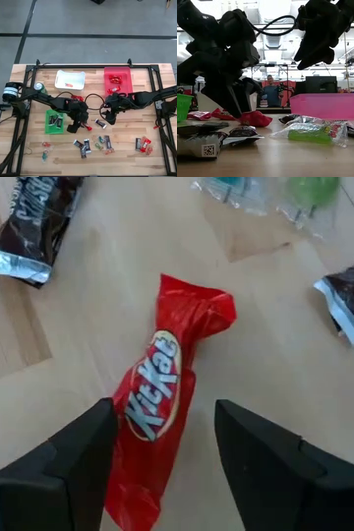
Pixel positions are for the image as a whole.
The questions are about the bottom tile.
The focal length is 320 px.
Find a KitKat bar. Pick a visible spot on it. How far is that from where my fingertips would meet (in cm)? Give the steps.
Where the fingertips would meet: at (166, 412), depth ≈ 11.0 cm
KitKat bar: at (153, 398), depth ≈ 9.7 cm
Ahead = object depth − fingertip depth = 9.7 − 11.0 = -1.3 cm
Right of the fingertips ≈ -0.5 cm
Down from the fingertips ≈ -0.6 cm
Straight-line distance = √(ahead² + right² + down²) = √((-1.3)² + (-0.5)² + (-0.6)²) = 1.5 cm
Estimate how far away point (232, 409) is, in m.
0.095
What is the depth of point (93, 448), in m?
0.075
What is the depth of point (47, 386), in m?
0.119
